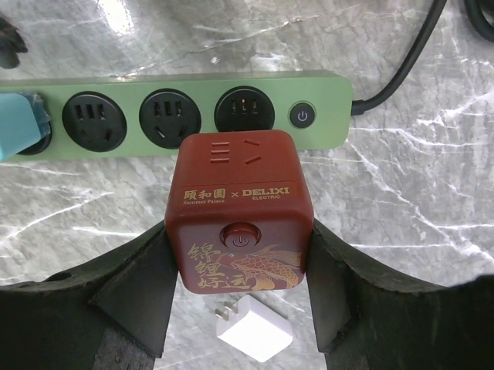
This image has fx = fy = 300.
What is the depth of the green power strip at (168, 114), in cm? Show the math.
Real size ≈ 18.0 cm
Edge pixels: (47, 119), (351, 108)
Apparent size = √((351 - 47)² + (119 - 108)²) = 304 px
Distance from the camera = focal length · real size / apparent size = 300 · 18.0 / 304 = 17.8 cm
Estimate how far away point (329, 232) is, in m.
0.117
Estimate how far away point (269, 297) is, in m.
0.292
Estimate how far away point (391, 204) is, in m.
0.254
